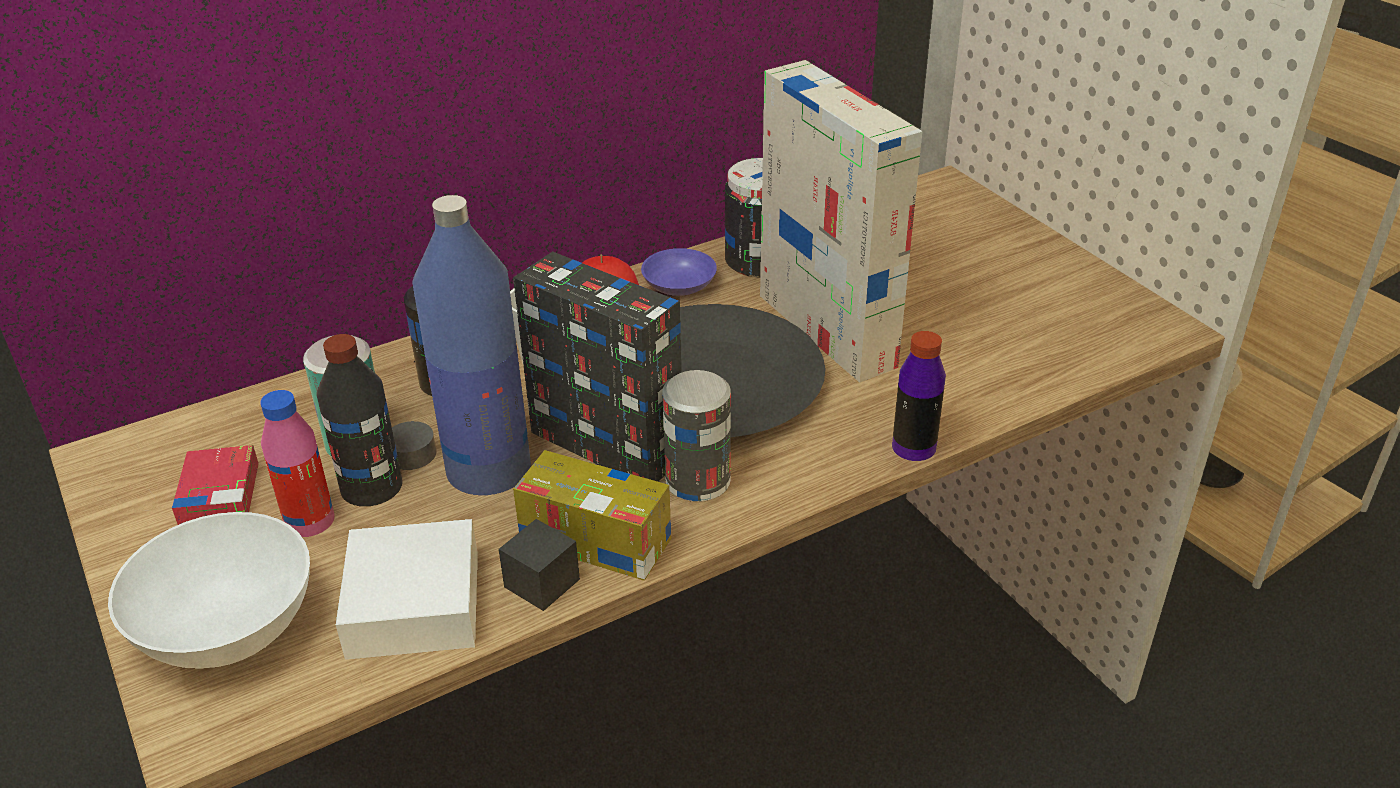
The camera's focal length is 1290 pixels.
distance from camera to the bowl at pixel x=211, y=589 - 1.20 meters
the can at pixel x=697, y=435 z-depth - 1.24 meters
camera-to-point x=656, y=609 distance - 2.06 meters
the bottle at pixel x=919, y=399 distance to camera - 1.29 meters
point x=736, y=173 camera range - 1.57 meters
closer to viewer point x=1144, y=455 vs point x=565, y=365 - point x=565, y=365
true distance the bowl at pixel x=211, y=589 to the can at pixel x=697, y=435 - 0.47 meters
point x=586, y=381 depth estimate - 1.28 meters
